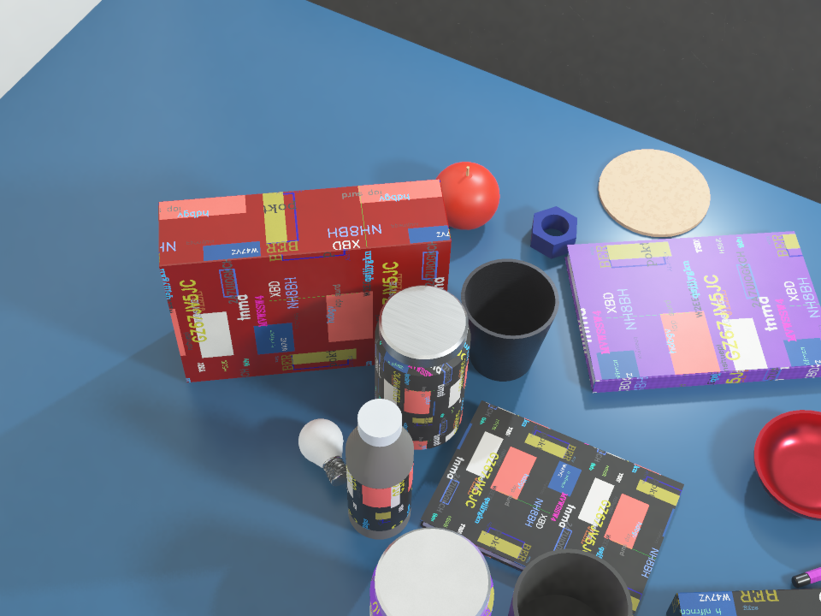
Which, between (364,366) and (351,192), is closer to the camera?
(351,192)

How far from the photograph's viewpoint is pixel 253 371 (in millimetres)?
1009

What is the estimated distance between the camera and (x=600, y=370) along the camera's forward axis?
1004 millimetres

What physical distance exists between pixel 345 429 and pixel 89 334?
0.770 feet

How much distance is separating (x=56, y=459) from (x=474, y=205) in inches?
15.96

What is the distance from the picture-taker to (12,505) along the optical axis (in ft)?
3.099

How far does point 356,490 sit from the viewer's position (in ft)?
2.894

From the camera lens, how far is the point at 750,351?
1019 mm

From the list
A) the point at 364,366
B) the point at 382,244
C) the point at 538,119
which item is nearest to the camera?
the point at 382,244

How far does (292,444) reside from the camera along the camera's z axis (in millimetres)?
980

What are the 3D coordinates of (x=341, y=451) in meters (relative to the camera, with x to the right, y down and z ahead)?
(-0.053, 0.111, 0.955)

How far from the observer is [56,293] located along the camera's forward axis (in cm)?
105.9

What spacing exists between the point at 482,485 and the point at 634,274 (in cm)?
24.2

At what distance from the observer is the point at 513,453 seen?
967mm

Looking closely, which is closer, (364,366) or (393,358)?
(393,358)

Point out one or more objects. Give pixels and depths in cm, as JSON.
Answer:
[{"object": "box", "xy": [295, 274], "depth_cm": 90.7}, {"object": "coaster", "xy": [653, 192], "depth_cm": 113.3}]

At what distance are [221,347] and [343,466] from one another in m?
0.137

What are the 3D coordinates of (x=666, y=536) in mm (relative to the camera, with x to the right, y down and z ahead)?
(196, 175, 942)
